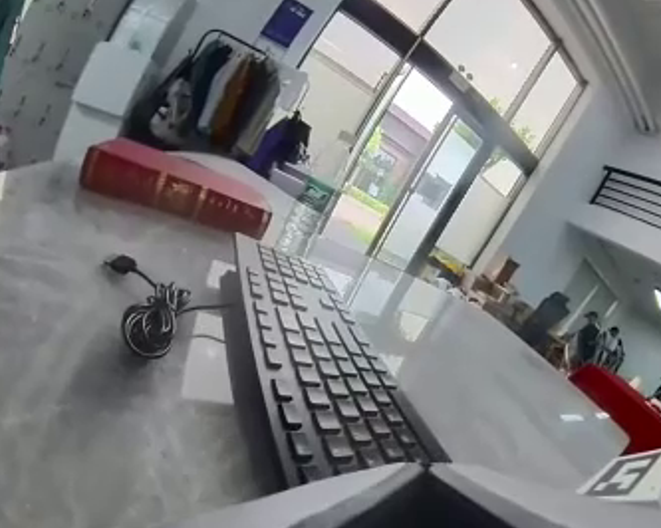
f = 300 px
[request] In terms of distance to the camera, which is greater: the red book at <177, 185> or point <646, 268>? Answer in JSON.
[reply] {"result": "point <646, 268>"}
[request] Estimate the distance between the camera and point <550, 235>. [centimeters] Answer in JSON.
[reply] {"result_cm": 423}
[request] I want to know how far point <437, 326> is from the camera. [centimeters] Answer in JSON.
[reply] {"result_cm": 53}
[request] Find the distance between the red book at <177, 185> and point <445, 177>. [centimeters] Answer in JSON.
[reply] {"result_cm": 403}
[request] Using depth, how far is point <437, 326> from point <550, 235>, in centimeters? Answer in JSON.
[reply] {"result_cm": 511}
